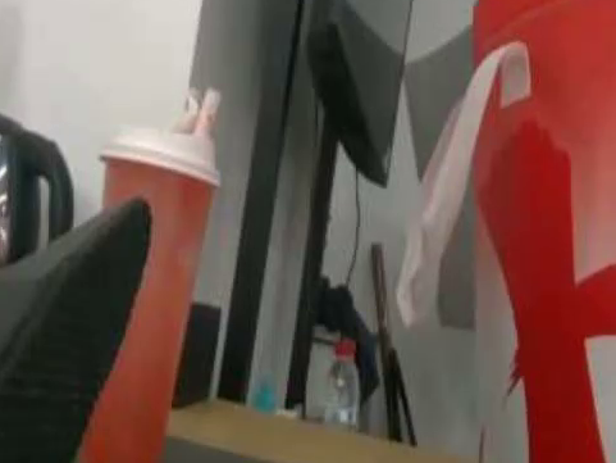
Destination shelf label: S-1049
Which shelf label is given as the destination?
S-1049
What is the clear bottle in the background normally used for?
It is normally used for holding a drink such as water.
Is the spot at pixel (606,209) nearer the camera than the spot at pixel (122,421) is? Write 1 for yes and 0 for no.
1
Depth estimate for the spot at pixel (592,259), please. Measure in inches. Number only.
11.3
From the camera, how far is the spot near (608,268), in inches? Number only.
11.0
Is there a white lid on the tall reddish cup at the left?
Yes, the tall reddish cup has a white lid.
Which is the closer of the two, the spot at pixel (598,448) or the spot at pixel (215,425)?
spot at pixel (598,448)
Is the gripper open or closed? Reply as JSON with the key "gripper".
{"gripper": "open"}
